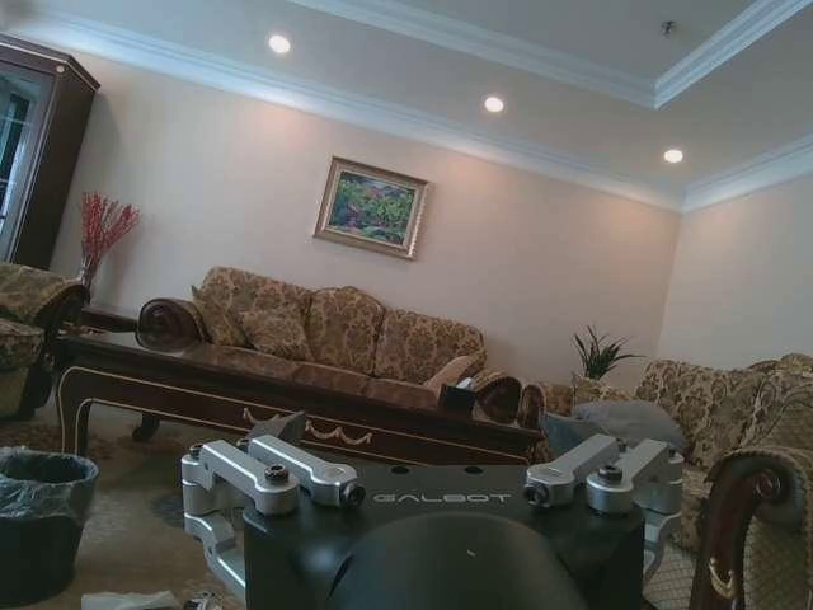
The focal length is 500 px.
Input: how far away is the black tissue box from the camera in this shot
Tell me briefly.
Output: 198.8 cm from the camera.
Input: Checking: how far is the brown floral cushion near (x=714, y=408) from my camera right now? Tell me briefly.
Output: It's 234.7 cm away.
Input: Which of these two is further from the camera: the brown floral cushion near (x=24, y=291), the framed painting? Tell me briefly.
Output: The framed painting, I'd say.
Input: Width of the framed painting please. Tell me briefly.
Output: I'd put it at 77.2 cm.
